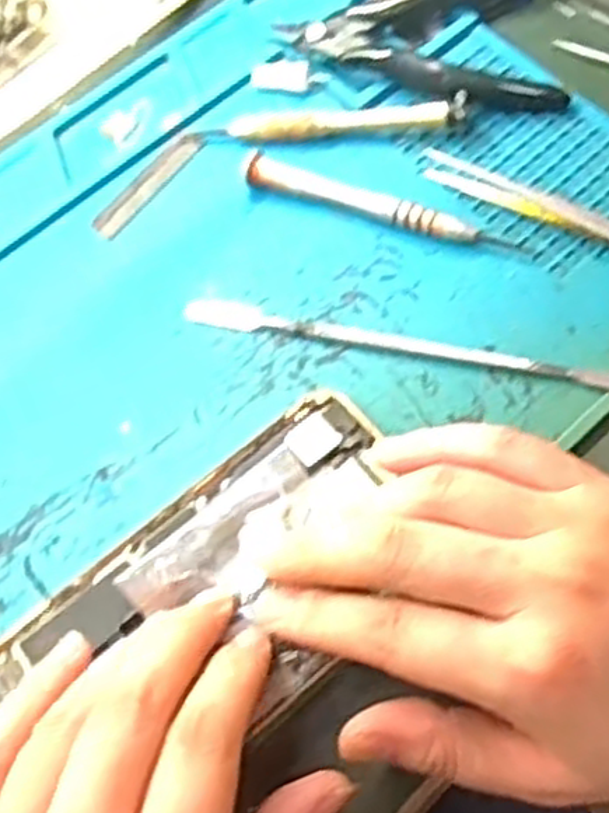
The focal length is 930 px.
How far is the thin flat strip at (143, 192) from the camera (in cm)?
37.2
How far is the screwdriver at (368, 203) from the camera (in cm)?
35.3
